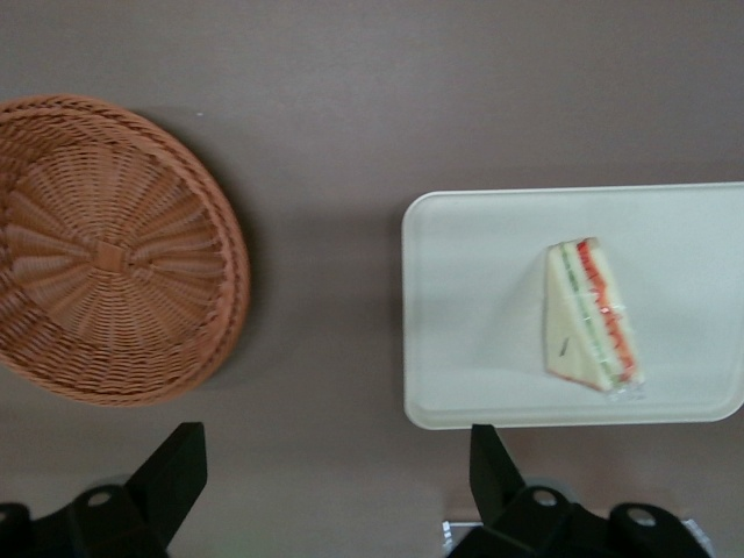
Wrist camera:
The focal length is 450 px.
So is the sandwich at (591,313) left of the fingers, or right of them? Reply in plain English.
Confirmed: right.
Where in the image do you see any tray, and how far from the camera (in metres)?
(465,348), 0.49 m
